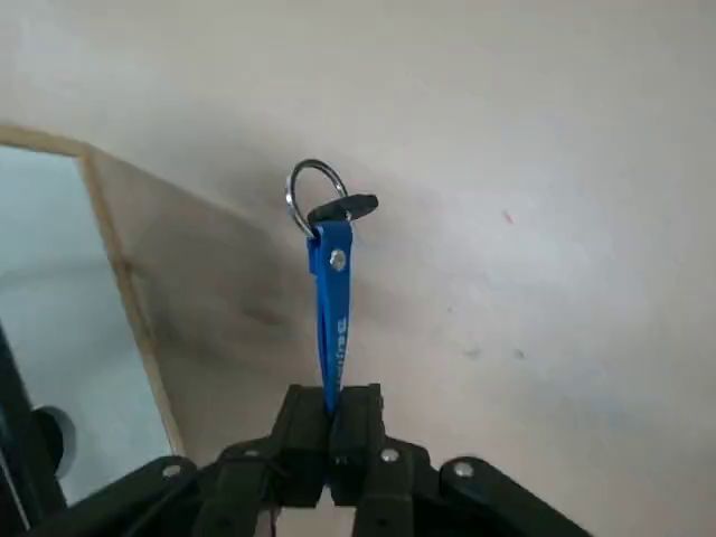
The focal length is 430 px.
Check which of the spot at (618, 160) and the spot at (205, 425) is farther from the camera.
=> The spot at (205, 425).
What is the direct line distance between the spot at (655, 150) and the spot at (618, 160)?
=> About 2.5cm.
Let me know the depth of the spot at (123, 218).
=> About 31.8cm.
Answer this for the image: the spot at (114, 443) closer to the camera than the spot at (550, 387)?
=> Yes.
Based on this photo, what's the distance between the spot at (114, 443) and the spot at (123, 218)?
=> About 15.7cm.
